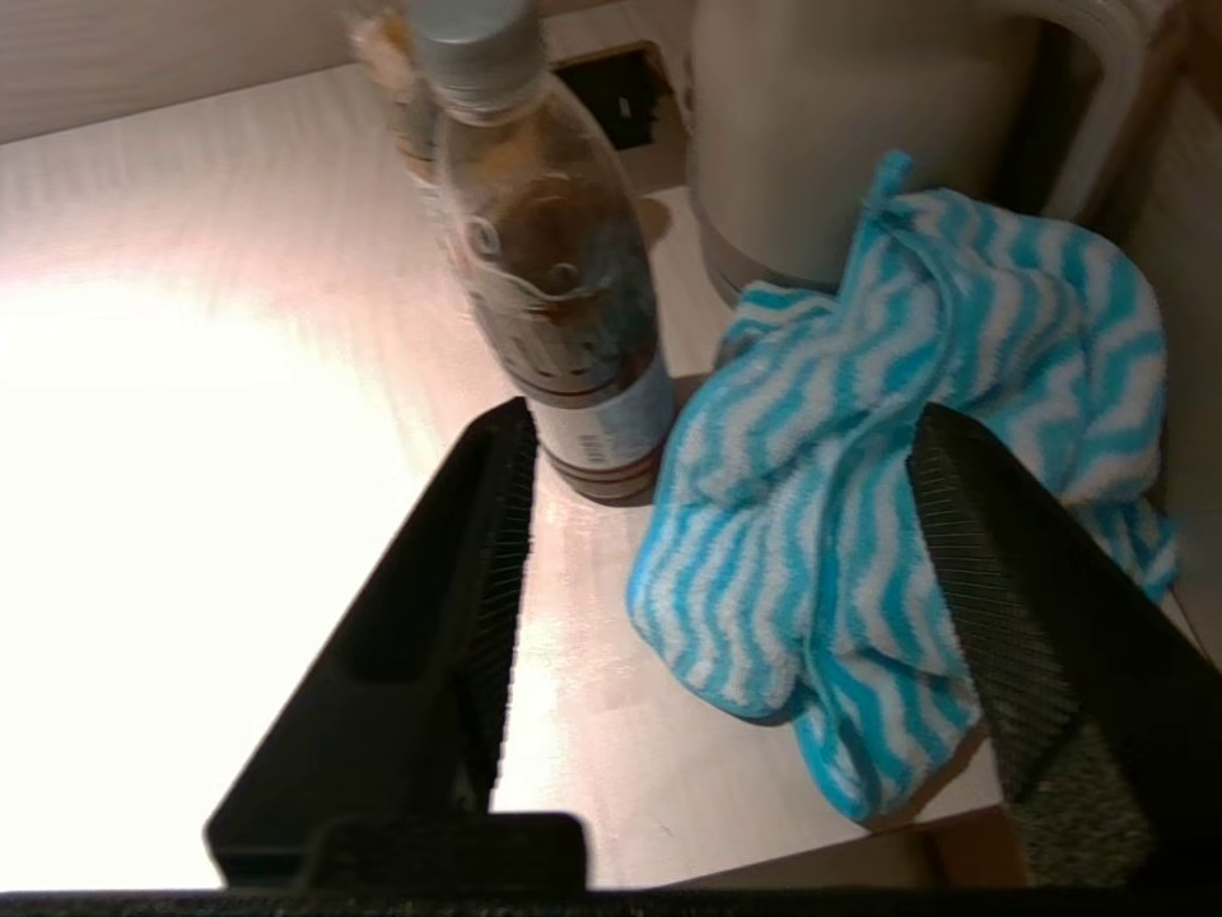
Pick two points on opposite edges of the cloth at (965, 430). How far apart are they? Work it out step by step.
True size ≈ 22.2 cm
Endpoints: (693, 691), (1135, 269)
Size in pixels = √((1135 − 693)² + (691 − 269)²) = 611 px
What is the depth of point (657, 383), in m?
0.324
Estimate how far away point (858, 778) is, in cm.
28.2
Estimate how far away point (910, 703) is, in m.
0.281
